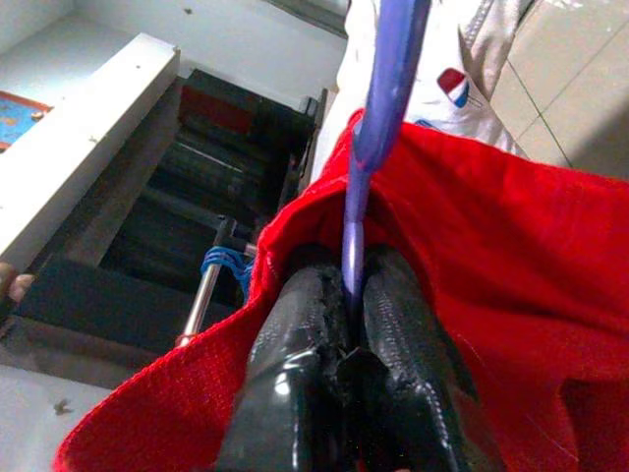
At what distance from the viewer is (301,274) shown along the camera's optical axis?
0.252ft

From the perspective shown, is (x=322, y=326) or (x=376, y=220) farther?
(x=376, y=220)

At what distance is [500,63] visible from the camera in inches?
18.75

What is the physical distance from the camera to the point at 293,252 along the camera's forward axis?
0.086 m

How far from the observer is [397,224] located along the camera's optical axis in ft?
0.306

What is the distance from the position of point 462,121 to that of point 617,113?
0.636 metres

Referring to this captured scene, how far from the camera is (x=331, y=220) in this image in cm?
9.2

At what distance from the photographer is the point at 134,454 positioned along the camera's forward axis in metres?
0.075

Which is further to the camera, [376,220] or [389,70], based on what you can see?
[376,220]

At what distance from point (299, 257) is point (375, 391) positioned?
34 millimetres

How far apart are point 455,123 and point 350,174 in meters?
0.505

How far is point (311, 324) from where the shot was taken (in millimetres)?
62

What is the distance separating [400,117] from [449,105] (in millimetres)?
497

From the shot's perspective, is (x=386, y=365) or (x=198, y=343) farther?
(x=198, y=343)

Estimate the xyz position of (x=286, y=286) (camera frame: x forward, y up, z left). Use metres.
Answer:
(0.075, -0.010, 0.005)

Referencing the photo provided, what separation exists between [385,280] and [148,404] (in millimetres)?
51

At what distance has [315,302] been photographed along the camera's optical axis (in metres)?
0.067

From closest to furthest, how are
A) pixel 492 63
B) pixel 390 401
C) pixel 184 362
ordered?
pixel 390 401 < pixel 184 362 < pixel 492 63

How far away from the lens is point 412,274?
0.251ft

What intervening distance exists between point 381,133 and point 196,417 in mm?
68

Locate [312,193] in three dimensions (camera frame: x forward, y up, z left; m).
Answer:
(0.089, 0.009, 0.000)

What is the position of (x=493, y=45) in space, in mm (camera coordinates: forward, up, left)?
(455, 214, -208)

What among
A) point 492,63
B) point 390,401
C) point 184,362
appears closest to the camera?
point 390,401
